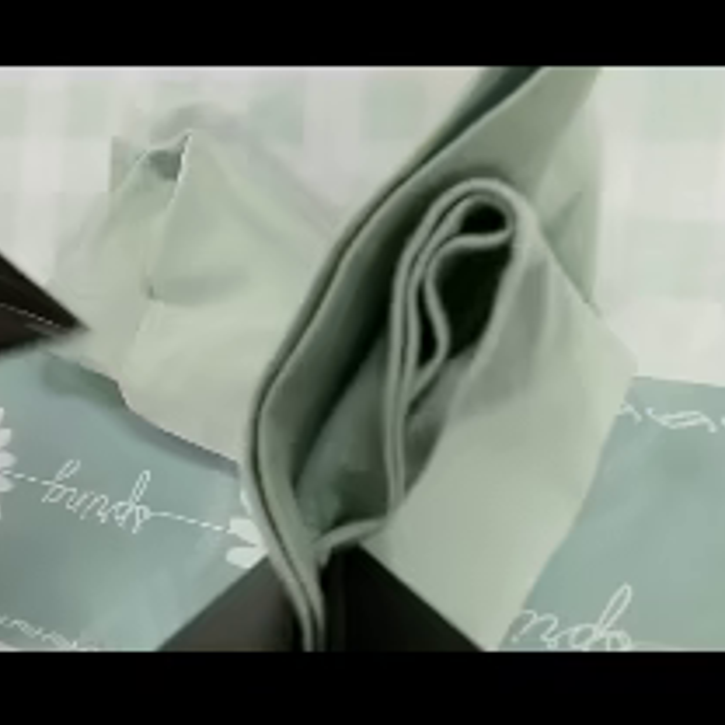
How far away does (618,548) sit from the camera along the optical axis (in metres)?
0.41

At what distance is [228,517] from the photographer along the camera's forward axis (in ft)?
1.65

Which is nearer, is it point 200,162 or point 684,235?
point 684,235

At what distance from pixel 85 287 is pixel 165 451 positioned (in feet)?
0.42

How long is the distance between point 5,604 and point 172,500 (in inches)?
7.00

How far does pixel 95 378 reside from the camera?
0.55 m

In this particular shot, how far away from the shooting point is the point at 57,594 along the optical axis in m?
0.56

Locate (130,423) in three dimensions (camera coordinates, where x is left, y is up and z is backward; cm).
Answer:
(15.9, -4.2, -53.8)

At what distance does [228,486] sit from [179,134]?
232 millimetres

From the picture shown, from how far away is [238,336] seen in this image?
1.613ft

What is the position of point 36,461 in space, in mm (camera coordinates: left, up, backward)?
(239, -73, -569)

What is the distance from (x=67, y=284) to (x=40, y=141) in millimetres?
113

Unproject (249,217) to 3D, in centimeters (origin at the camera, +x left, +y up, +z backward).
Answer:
(7.1, 9.0, -50.1)

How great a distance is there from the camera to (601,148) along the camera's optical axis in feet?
1.40

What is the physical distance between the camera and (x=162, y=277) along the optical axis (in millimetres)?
517

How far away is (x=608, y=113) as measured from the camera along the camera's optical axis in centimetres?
42.7

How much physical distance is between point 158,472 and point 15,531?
141 mm

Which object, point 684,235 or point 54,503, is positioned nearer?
point 684,235

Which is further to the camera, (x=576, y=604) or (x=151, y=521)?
(x=151, y=521)

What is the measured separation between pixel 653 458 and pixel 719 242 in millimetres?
110

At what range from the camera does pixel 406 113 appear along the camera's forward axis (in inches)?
18.51
